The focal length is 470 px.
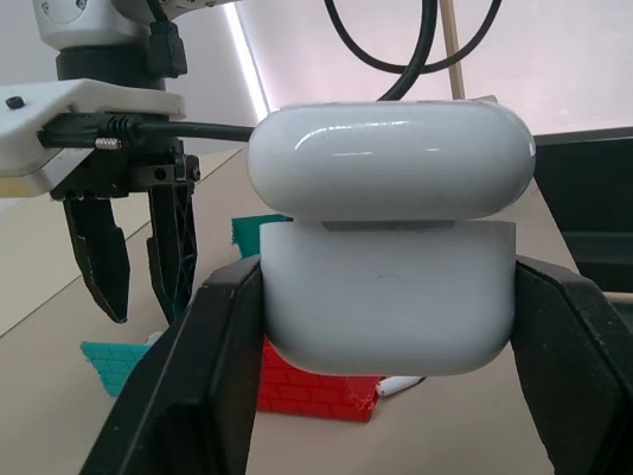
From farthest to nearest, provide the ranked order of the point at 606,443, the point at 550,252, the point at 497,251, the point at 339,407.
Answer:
the point at 550,252 > the point at 339,407 > the point at 497,251 > the point at 606,443

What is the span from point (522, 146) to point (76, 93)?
0.154 m

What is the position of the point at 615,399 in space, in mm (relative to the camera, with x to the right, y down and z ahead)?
(38, 21, 57)

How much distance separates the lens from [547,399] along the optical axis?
0.073 meters

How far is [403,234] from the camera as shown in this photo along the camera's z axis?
0.085m

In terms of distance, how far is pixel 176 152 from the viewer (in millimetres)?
223

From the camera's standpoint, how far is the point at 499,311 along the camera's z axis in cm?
8.3

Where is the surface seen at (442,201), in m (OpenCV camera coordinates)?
(0.020, -0.006, 0.075)

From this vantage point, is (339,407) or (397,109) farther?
(339,407)

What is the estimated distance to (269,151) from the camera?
0.076 m

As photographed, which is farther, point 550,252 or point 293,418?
point 550,252

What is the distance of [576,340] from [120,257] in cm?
23.0

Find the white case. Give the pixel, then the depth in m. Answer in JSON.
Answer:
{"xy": [389, 240], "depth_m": 0.085}

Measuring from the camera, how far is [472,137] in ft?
0.237

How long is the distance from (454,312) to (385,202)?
2.5cm

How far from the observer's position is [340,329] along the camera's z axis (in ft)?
0.282

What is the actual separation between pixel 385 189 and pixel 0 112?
5.58 inches

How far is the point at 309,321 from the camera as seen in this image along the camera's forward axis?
0.286ft
